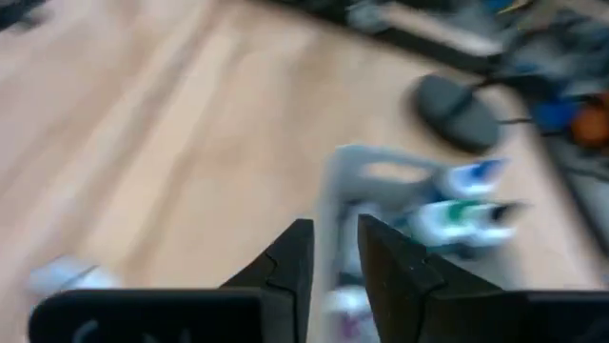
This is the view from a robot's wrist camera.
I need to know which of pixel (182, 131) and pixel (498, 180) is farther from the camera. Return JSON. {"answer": "pixel (498, 180)"}
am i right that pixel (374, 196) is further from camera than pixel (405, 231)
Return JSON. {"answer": true}
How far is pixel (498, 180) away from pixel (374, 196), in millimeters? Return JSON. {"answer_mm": 241}
